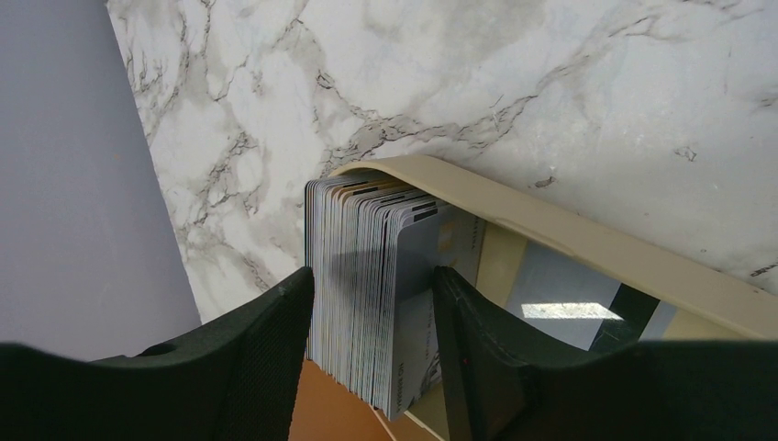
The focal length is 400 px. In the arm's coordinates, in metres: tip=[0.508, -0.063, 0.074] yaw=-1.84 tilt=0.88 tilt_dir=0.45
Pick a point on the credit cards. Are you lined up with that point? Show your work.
Credit cards: pixel (367, 276)
Where the gripper would land, going straight down: (373, 275)
Gap right in the image ≈ 0.004 m
Gap up in the image ≈ 0.002 m
Image right, in the arm's axes = (cos(yaw), sin(yaw)) = (cos(-1.84), sin(-1.84)) = (-0.266, -0.964)
Image up, in the arm's axes = (-sin(yaw), cos(yaw)) = (0.964, -0.266)
Move = gap right × image right + gap up × image up = 0.004 × (-0.266, -0.964) + 0.002 × (0.964, -0.266) = (0.001, -0.004) m
Goal = tip + move = (0.508, -0.063) + (0.001, -0.004) = (0.509, -0.067) m
Length of the move = √(0.001² + (-0.004)²) = 0.004 m
Lined up (within 0.02 m)? 0.004 < 0.02, so yes
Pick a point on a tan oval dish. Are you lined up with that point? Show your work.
Tan oval dish: pixel (569, 234)
Where the gripper would land, going straight down: (373, 275)
Gap right in the image ≈ 0.063 m
Gap up in the image ≈ 0.021 m
Image right, in the arm's axes = (cos(yaw), sin(yaw)) = (cos(-1.84), sin(-1.84)) = (-0.266, -0.964)
Image up, in the arm's axes = (-sin(yaw), cos(yaw)) = (0.964, -0.266)
Move = gap right × image right + gap up × image up = 0.063 × (-0.266, -0.964) + 0.021 × (0.964, -0.266) = (0.003, -0.066) m
Goal = tip + move = (0.508, -0.063) + (0.003, -0.066) = (0.511, -0.129) m
Length of the move = √(0.003² + (-0.066)²) = 0.066 m
Lined up (within 0.02 m)? 0.066 ≥ 0.02, so no
